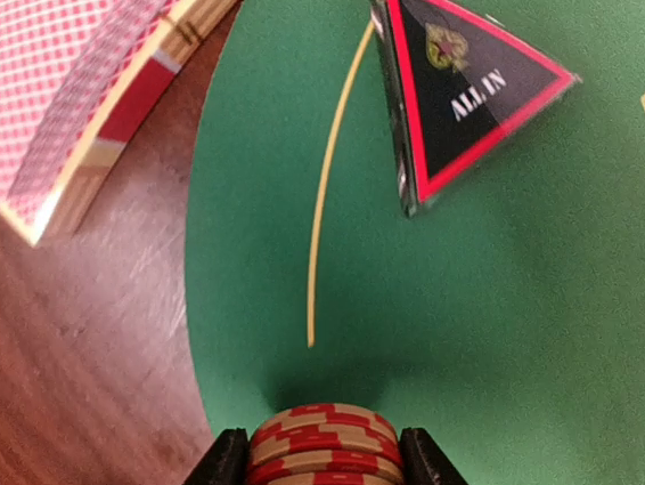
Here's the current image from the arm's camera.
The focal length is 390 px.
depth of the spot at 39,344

10.8 cm

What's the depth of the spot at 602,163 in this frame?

10.4 cm

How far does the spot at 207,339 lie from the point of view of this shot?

10.8 cm

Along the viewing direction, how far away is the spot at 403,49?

8.7 cm

